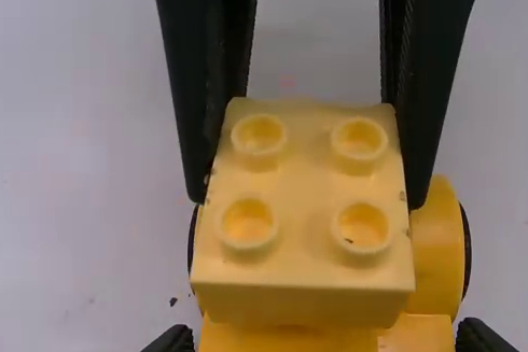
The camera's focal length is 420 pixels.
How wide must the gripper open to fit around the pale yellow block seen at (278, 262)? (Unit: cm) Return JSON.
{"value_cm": 3.4}

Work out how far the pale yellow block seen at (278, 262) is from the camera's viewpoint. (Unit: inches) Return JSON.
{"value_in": 2.6}

